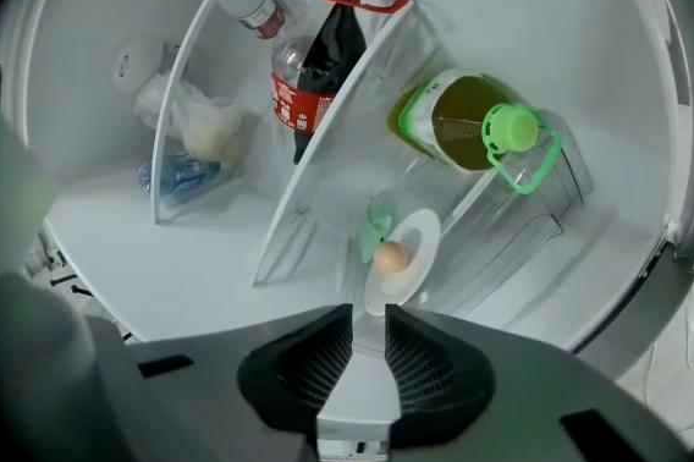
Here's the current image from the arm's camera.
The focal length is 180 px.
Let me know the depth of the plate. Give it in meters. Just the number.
0.220
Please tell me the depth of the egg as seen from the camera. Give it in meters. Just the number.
0.215
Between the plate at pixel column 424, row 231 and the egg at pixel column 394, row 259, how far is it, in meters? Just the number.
0.051
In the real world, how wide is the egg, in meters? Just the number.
0.045
